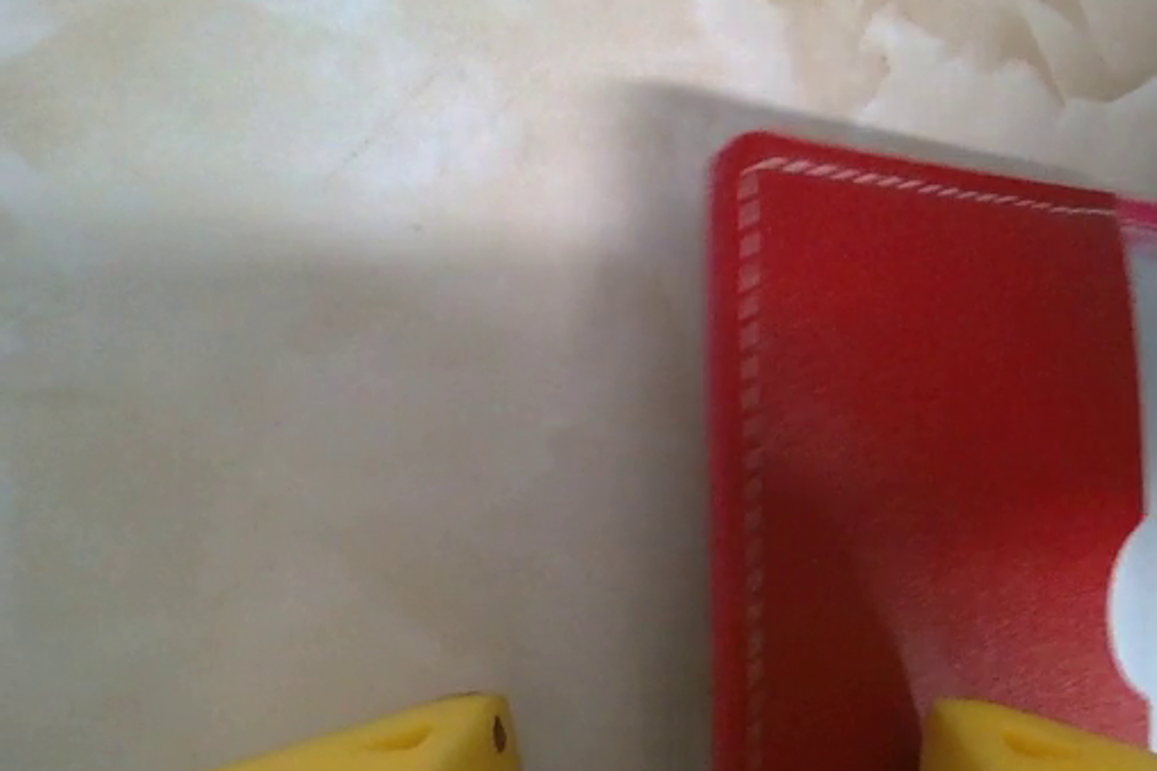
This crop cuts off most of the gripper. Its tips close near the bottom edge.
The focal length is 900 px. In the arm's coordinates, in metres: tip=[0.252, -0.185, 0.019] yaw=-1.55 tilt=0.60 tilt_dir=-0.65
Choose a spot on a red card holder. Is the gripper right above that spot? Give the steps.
Red card holder: pixel (925, 436)
Going straight down, the gripper lands at: (718, 738)
Gap right in the picture ≈ 0.025 m
Gap up in the picture ≈ 0.031 m
Picture right, in the arm's axes = (cos(yaw), sin(yaw)) = (cos(-1.55), sin(-1.55)) = (0.021, -1.000)
Picture up, in the arm's axes = (-sin(yaw), cos(yaw)) = (1.000, 0.021)
Move = gap right × picture right + gap up × picture up = 0.025 × (0.021, -1.000) + 0.031 × (1.000, 0.021) = (0.032, -0.024) m
Target = tip + move = (0.252, -0.185) + (0.032, -0.024) = (0.284, -0.209) m
Distance to move = √(0.032² + (-0.024)²) = 0.040 m
Lined up (within 0.02 m)? 0.040 ≥ 0.02, so no
